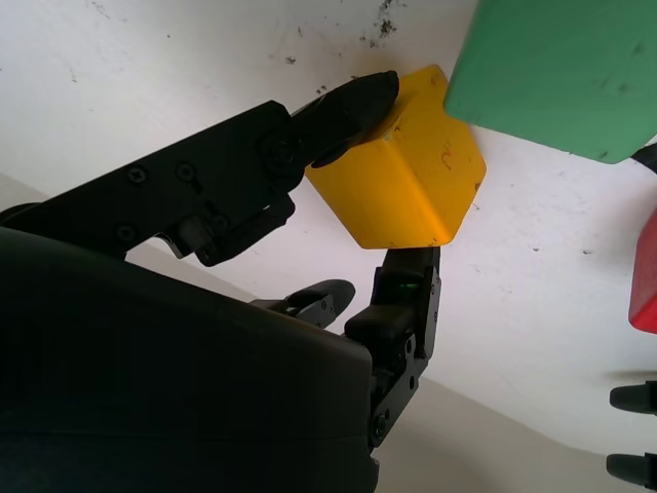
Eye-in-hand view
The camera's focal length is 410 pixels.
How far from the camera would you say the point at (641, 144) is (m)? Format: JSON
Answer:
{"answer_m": 0.092}
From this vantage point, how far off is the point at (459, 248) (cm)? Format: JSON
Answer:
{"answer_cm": 27.2}
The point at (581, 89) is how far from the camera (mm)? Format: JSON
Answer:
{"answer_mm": 86}
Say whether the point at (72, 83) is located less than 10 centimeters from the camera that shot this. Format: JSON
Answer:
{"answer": false}
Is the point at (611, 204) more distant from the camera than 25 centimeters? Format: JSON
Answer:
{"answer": false}
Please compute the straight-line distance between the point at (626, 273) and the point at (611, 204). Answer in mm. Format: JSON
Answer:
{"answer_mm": 67}
